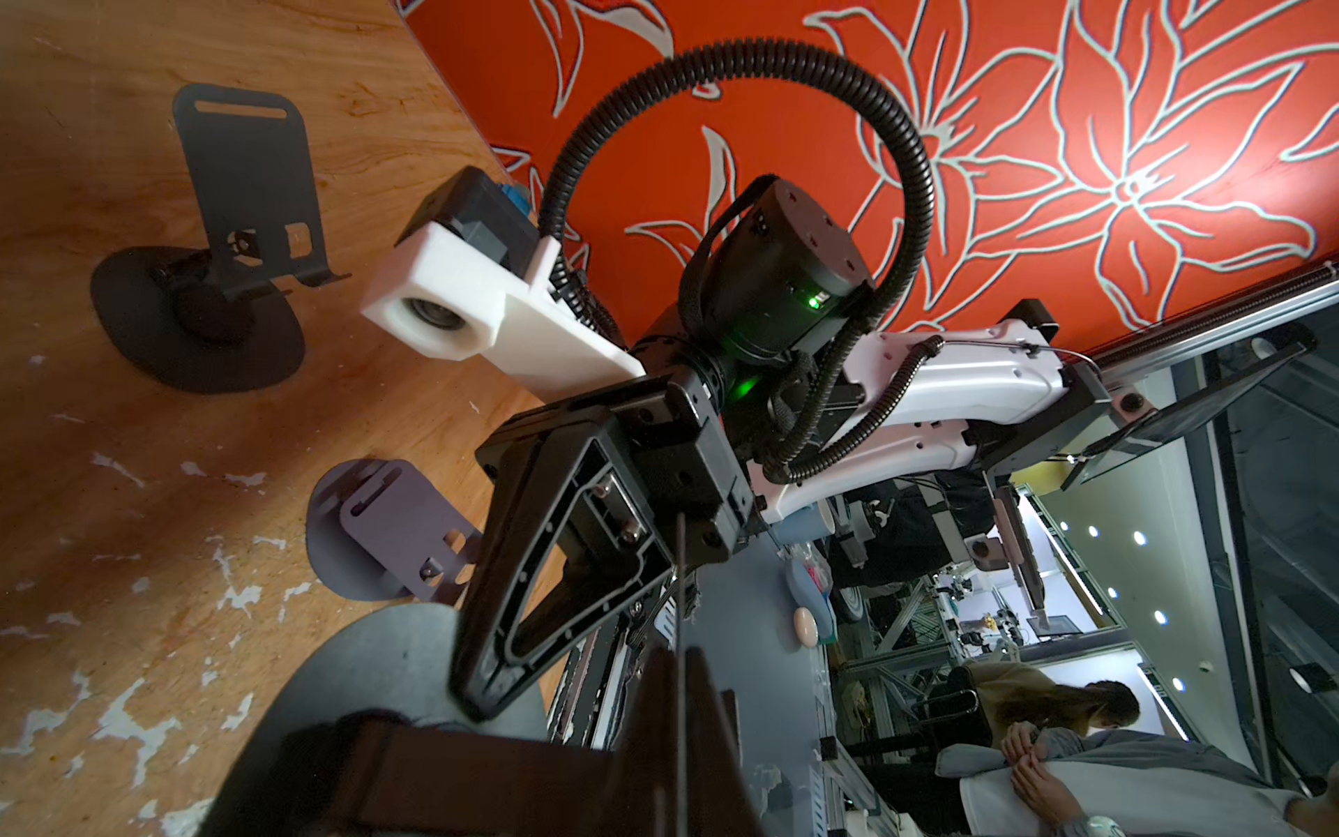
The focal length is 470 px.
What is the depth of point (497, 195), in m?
0.154
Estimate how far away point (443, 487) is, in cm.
33.9
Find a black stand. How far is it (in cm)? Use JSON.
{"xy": [197, 318], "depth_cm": 24.6}
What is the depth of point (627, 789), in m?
0.062
